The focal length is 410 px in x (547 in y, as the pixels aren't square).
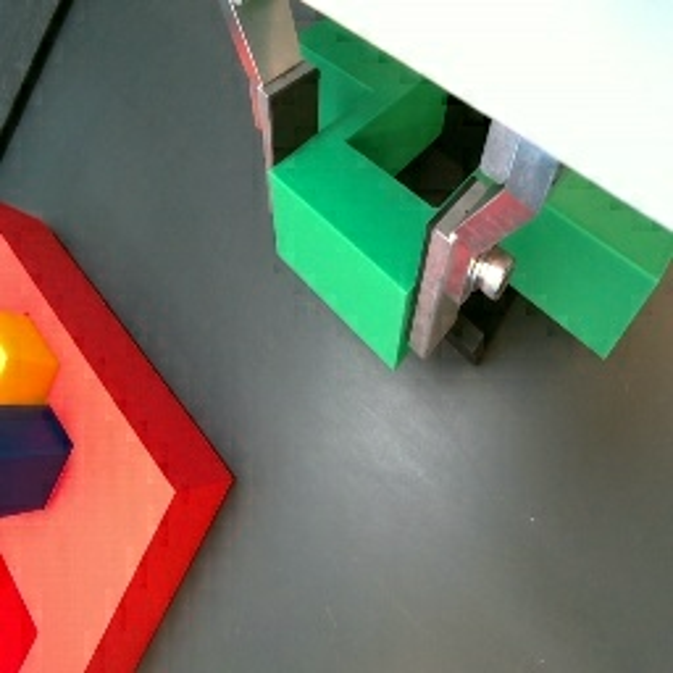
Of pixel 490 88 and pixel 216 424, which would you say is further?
pixel 216 424

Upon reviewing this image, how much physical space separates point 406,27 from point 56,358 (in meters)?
0.233

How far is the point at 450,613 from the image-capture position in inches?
7.68

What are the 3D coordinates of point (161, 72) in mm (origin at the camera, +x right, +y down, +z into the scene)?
(-122, -147, 299)

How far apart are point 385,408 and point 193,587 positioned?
14.2 centimetres

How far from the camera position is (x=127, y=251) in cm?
29.2

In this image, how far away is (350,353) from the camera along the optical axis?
226mm

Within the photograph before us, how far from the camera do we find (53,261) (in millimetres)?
280

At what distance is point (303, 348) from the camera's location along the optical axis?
9.31 inches

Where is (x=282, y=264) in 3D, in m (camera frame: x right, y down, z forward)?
(-0.027, -0.034, 0.247)

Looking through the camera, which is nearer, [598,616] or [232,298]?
[598,616]

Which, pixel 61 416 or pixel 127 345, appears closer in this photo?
pixel 61 416

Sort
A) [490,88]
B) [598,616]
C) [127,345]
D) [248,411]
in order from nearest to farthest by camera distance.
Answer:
[490,88] < [598,616] < [248,411] < [127,345]

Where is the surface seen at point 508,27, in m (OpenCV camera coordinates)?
(0.029, -0.037, 0.065)

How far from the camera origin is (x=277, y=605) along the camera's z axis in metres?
0.226

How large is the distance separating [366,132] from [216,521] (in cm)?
18.3

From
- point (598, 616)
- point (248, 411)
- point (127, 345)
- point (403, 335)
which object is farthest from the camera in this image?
point (127, 345)

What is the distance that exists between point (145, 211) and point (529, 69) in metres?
0.279

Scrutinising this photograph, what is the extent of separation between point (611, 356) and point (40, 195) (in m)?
0.402

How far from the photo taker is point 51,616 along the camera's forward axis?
0.695ft

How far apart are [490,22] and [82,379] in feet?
0.750

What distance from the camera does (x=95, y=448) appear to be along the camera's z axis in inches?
8.37

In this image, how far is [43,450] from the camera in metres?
0.206
